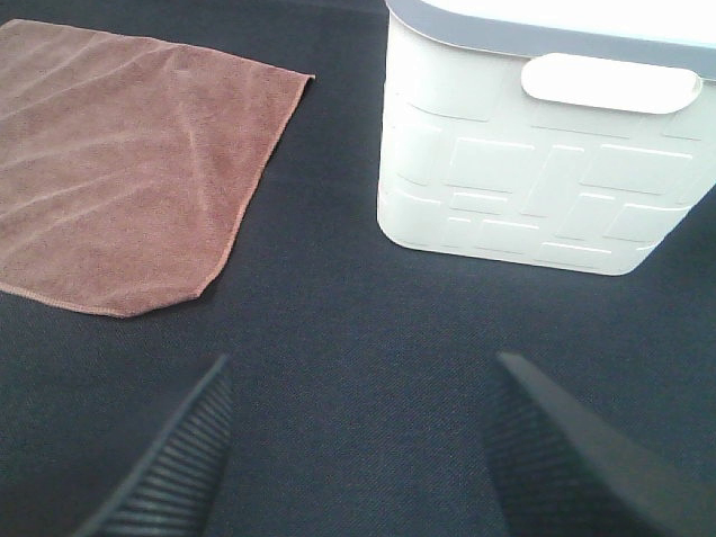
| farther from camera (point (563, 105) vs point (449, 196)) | Point (449, 196). |
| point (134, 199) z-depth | 465 mm. |
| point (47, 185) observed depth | 468 mm. |
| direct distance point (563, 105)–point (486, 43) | 61 mm. |
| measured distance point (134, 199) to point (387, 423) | 274 mm. |
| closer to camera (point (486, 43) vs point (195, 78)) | Point (486, 43). |
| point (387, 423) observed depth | 369 mm. |
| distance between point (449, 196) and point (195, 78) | 322 mm. |
